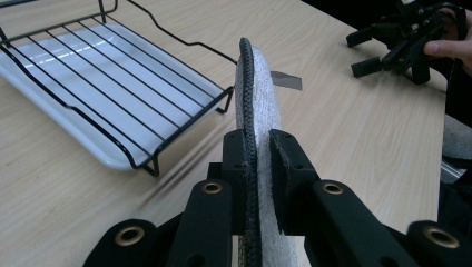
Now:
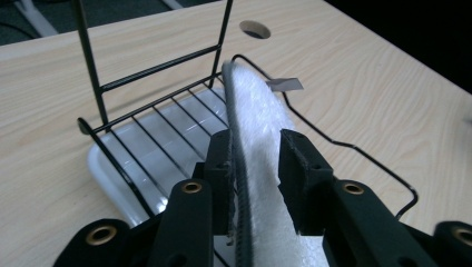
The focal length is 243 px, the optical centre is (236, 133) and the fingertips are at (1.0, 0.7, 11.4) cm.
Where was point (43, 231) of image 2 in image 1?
out of view
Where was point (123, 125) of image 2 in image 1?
[20, 42]
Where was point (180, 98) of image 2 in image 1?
[74, 28]
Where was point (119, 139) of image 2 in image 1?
[19, 50]
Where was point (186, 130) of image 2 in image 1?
[81, 50]
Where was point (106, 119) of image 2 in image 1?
[4, 36]
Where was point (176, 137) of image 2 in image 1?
[72, 54]
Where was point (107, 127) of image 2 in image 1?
[6, 42]
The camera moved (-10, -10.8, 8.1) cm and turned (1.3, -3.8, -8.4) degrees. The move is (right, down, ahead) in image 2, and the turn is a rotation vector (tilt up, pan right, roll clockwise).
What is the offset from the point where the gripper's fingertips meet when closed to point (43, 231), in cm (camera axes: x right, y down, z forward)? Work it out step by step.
Same point in image 1: out of view, so can't triangulate
Depth ≈ 14.8 cm
Right of the camera ≈ -11.9 cm
Down from the camera ≈ 6.1 cm
From the fingertips = (right, down, depth) - fingertips = (-11.9, 6.1, 14.8) - (1.0, 0.7, 11.4) = (-12.9, 5.4, 3.4) cm
Is that point where the fingertips would close? no
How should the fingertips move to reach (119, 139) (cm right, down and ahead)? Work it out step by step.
Same point in image 1: (19, 50)
Lens distortion: small
Corrected for the turn = (19, 50) rotated by (-1.3, 3.8, 8.4) degrees = (61, 33)
Parallax in y = 33 - 139 = -106 px
Pixels from centre = 33 - 133 = -100 px
Depth = (focal length * move down - pixels from centre * move ahead) / parallax = (243 * (-10.8) - (-100) * 8.1) / (-106) = (-2624.4 - (-810)) / (-106) = -1814.4 / (-106) = 17.1 cm
Right of the camera = (x - centre x) * depth / focal length = (119 - 236) * 17.1 / 243 = -8.2 cm
Down from the camera = (y - centre y) * depth / focal length = (139 - 133) * 17.1 / 243 = 0.4 cm
From the fingertips = (right, down, depth) - fingertips = (-8.2, 0.4, 17.1) - (1.0, 0.7, 11.4) = (-9.2, -0.3, 5.7) cm
Is that point where the fingertips would close? no
